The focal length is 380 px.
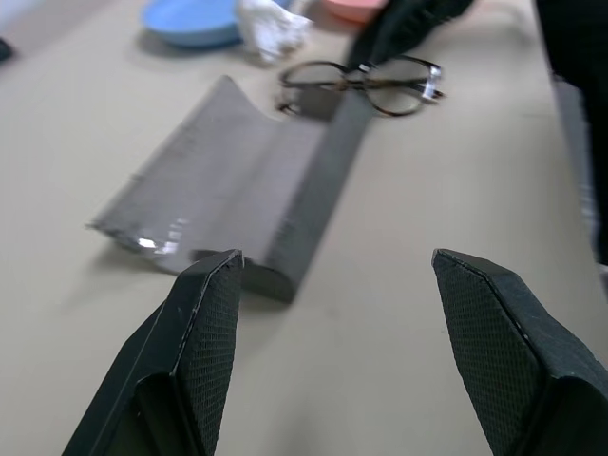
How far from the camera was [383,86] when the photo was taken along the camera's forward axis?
0.30 meters

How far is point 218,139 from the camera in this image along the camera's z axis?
0.945 ft

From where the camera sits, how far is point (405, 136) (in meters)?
0.26

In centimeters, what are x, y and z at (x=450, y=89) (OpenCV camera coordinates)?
(11.5, -11.0, 28.8)

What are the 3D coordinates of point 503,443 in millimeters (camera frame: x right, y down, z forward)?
(37, 39, 68)

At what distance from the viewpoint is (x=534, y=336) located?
6.2 cm

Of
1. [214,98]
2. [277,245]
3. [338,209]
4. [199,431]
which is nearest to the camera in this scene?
[199,431]

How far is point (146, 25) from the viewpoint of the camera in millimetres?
432

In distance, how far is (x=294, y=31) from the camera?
36.3 centimetres

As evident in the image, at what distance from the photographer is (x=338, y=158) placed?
0.753 ft

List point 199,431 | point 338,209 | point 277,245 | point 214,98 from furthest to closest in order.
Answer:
point 214,98, point 338,209, point 277,245, point 199,431

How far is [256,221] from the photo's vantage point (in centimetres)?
22.6

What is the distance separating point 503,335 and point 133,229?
0.21m

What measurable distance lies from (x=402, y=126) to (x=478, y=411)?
0.22m

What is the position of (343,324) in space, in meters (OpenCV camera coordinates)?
(0.019, 0.043, 0.175)

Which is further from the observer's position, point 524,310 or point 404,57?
point 404,57

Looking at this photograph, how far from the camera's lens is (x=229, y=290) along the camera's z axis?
92 millimetres

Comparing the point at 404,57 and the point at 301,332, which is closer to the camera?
the point at 301,332

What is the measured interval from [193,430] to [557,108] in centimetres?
30.1

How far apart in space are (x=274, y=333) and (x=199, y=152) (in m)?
0.16

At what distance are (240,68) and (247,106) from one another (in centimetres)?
9.5

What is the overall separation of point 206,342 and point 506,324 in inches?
2.16

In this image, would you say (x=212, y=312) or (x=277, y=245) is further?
(x=277, y=245)
